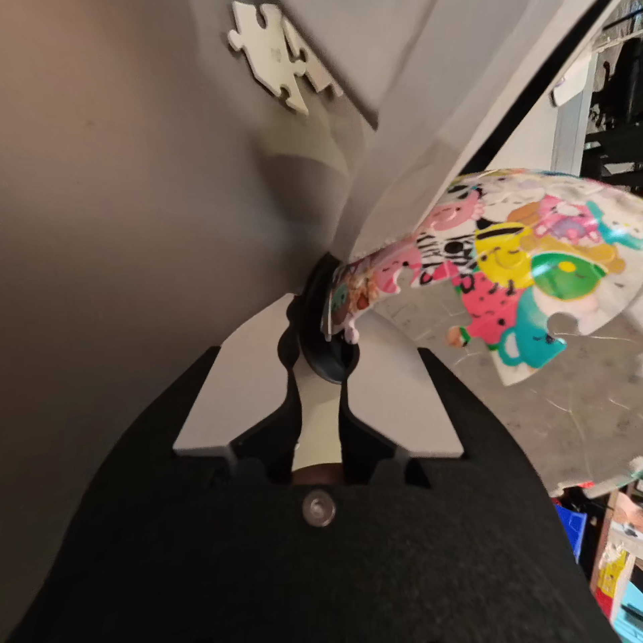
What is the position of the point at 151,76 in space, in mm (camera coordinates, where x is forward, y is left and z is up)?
(95, 60, 86)

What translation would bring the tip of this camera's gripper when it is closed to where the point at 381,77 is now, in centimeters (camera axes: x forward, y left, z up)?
(-9.1, -1.2, 3.6)

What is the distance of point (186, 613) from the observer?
1.49 inches

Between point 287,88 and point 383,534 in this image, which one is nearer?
point 383,534

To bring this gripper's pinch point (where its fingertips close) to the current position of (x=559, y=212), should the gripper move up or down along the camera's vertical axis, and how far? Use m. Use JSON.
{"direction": "up", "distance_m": 0.018}

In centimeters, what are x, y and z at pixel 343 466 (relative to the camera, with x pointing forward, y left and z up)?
(14.5, -1.2, -7.8)

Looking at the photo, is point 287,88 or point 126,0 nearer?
point 126,0

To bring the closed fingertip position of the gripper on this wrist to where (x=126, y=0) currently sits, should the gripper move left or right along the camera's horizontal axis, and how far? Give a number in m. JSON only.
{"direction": "left", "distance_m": 0.063}

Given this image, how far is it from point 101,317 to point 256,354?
0.058 metres

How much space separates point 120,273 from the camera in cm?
9.7

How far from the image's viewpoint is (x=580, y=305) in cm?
6.1

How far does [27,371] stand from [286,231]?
110mm

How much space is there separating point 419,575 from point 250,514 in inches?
1.14

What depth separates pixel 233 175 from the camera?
4.59 inches

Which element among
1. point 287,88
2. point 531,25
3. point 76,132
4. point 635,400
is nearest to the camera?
point 531,25

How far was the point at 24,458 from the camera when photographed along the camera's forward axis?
0.088 meters

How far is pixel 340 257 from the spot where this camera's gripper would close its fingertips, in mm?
68

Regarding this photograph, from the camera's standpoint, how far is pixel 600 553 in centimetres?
185.4

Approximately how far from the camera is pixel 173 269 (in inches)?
4.22

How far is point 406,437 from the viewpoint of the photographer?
2.57 inches

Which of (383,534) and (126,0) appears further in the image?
(126,0)

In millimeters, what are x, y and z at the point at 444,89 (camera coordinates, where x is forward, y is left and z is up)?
(44, -20, 38)

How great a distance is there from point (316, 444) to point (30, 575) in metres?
0.124

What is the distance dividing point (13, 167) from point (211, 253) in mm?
58

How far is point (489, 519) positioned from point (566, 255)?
0.200ft

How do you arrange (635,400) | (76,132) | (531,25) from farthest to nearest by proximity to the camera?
(76,132) > (635,400) > (531,25)

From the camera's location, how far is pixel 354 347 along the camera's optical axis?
3.77 inches
